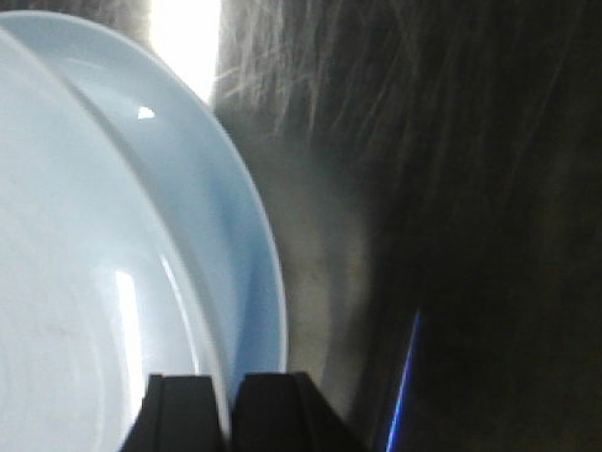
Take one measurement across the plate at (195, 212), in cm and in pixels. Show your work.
True size ~ 12.8 cm
Opposite edges: (71, 16), (285, 354)
Size in the image = sqrt((285 - 71)**2 + (354 - 16)**2) = 400 px
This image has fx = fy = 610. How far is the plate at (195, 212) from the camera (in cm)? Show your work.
Depth = focal length * true size / size in the image = 610 * 12.8 / 400 = 19.5 cm
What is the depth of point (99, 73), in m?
0.195
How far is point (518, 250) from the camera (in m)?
0.151
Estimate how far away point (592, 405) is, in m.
0.145
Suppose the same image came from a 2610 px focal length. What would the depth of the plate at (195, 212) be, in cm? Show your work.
Depth = focal length * true size / size in the image = 2610 * 12.8 / 400 = 83.5 cm
